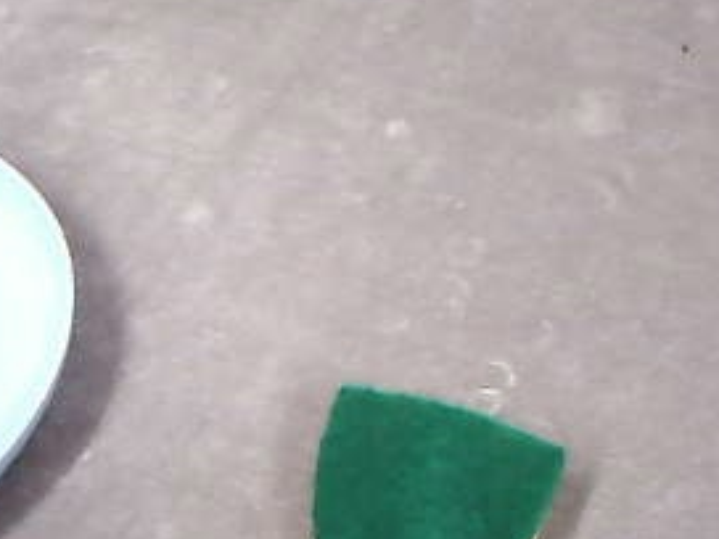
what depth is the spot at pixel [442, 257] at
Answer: About 16.6 inches
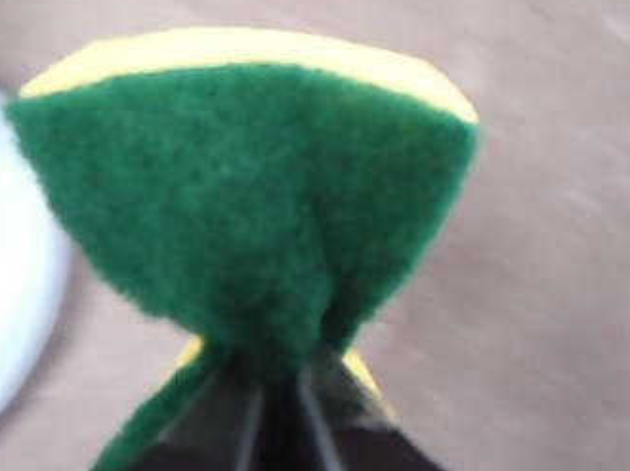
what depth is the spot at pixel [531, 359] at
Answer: About 14.5 inches
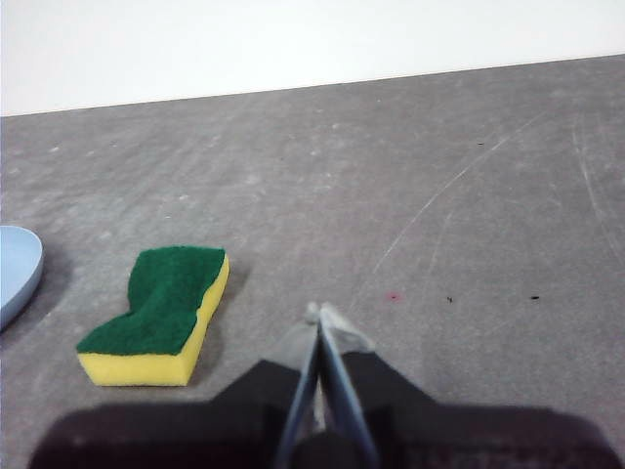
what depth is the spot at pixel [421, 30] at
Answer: About 27.0 inches
